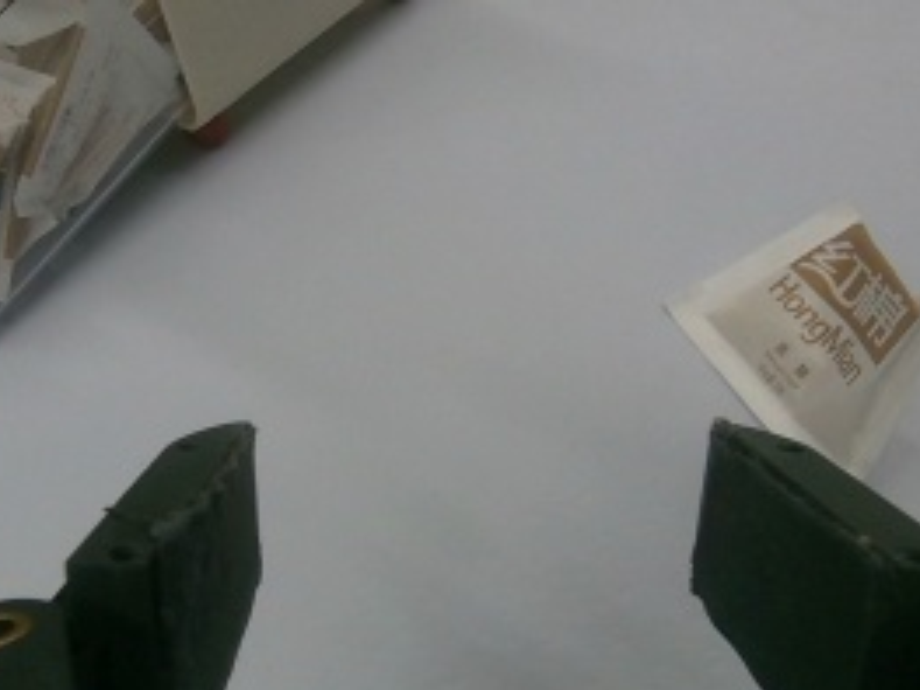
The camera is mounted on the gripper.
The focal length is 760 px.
the white packet near (809, 323) est. width (mm):
44
